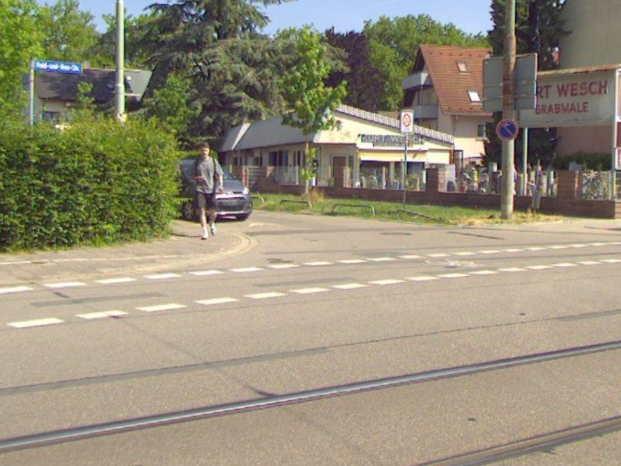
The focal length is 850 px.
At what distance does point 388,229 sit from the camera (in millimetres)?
18250

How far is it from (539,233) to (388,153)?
917 inches

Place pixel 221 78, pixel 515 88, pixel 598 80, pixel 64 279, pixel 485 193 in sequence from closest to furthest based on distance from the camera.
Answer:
pixel 64 279 < pixel 515 88 < pixel 598 80 < pixel 485 193 < pixel 221 78

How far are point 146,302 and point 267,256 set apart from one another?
176 inches

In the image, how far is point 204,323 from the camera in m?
7.77

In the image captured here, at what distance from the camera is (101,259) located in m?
12.1

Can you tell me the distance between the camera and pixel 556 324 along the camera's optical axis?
26.9 feet

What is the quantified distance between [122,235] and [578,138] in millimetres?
35844

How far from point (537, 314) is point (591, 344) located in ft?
4.42

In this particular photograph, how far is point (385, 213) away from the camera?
24272 mm

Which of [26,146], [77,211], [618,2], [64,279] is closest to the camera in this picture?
[64,279]

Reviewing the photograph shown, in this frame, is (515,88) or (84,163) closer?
(84,163)

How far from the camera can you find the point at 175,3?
76.7 meters

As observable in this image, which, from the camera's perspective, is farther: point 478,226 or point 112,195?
point 478,226

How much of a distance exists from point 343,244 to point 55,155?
199 inches

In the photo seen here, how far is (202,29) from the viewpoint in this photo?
73954mm

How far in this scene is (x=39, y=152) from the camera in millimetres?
13403

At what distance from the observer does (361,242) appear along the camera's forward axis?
50.2 ft

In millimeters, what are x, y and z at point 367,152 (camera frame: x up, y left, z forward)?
(3723, -2688, 40808)

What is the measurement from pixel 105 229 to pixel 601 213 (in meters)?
15.9

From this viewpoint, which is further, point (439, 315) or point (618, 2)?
point (618, 2)

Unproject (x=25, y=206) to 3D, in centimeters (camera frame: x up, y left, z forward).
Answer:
(40, 452, 1335)

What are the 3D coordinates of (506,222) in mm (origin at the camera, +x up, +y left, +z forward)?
(271, -4929, 21813)
